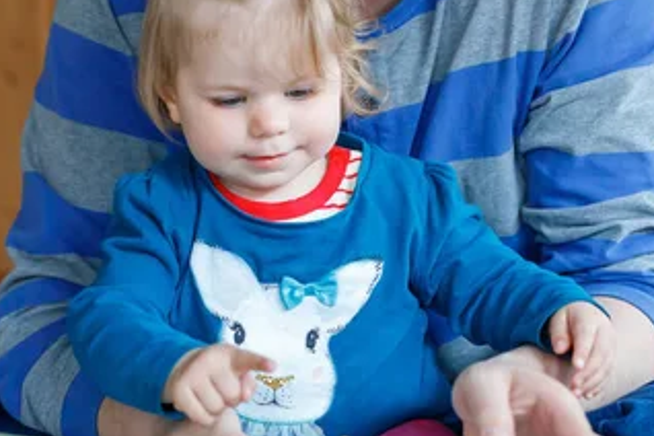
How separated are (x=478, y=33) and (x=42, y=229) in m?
0.42

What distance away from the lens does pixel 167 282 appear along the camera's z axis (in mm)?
1167

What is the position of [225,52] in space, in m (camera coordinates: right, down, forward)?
(-0.07, -0.12, 1.12)

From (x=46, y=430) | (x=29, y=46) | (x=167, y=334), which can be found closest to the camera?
(x=167, y=334)

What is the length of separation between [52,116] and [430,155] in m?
0.35

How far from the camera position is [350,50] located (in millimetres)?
1183

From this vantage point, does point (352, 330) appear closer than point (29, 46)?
Yes

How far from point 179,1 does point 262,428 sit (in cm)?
32

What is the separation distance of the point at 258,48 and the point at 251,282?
0.59ft

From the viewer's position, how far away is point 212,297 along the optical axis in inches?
46.2

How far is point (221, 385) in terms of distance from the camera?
99 centimetres

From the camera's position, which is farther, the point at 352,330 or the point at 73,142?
the point at 73,142

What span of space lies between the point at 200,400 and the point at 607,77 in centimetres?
49

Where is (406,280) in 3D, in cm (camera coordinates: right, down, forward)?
(6, 5, 119)

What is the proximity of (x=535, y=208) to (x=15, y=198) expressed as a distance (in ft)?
5.11

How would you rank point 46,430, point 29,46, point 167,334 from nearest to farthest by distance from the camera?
point 167,334 → point 46,430 → point 29,46

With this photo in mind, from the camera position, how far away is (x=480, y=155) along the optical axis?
1.32m

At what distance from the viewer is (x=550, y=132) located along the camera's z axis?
130 centimetres

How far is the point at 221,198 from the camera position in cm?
120

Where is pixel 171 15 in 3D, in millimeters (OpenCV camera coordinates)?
(-116, -152, 1150)

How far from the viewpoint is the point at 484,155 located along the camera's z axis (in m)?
1.32

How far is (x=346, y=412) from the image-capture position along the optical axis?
1168 mm
